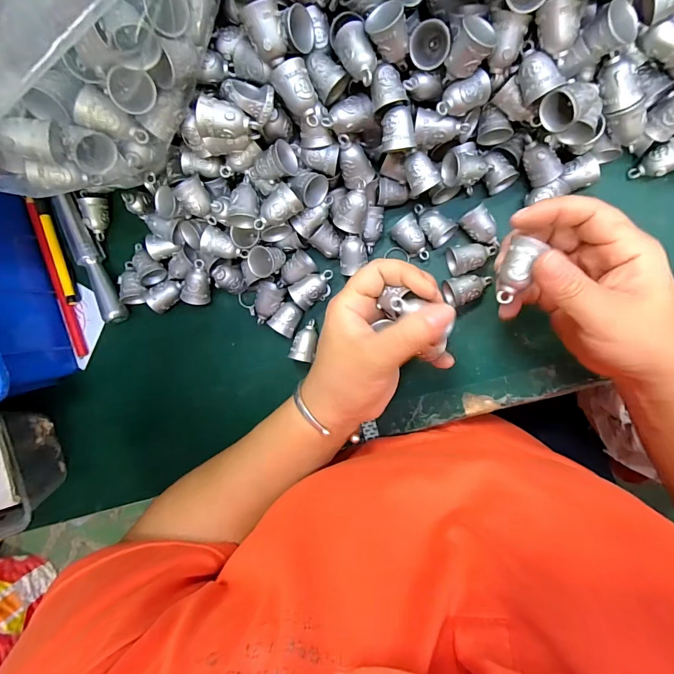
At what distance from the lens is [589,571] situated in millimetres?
176

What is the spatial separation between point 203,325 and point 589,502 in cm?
31.9

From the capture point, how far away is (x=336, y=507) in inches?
8.56

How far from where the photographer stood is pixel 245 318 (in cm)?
34.0

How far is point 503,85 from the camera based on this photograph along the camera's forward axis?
24.6 cm

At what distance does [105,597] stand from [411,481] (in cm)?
17.5

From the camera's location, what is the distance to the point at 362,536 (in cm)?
20.3

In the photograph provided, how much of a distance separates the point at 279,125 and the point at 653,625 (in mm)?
330

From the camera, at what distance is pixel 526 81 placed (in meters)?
0.230

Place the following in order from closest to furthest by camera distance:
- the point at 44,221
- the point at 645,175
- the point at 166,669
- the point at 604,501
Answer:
the point at 166,669 → the point at 604,501 → the point at 645,175 → the point at 44,221

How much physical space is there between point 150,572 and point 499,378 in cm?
27.4

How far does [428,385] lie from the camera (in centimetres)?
32.4

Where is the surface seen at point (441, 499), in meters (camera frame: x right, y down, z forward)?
(0.061, 0.093, 0.221)

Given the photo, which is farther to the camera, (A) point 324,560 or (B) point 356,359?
(B) point 356,359

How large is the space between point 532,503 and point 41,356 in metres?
0.433

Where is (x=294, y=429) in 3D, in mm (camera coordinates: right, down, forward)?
(-27, 61, 255)

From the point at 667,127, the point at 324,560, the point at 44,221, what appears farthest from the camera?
the point at 44,221

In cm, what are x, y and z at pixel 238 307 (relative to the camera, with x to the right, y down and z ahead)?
(-8.8, -2.7, 34.3)

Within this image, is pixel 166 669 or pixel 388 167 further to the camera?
pixel 388 167

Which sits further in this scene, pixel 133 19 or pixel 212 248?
pixel 212 248

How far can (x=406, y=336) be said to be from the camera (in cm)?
21.3

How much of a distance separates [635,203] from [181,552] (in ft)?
1.345

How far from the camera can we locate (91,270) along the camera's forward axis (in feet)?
1.149
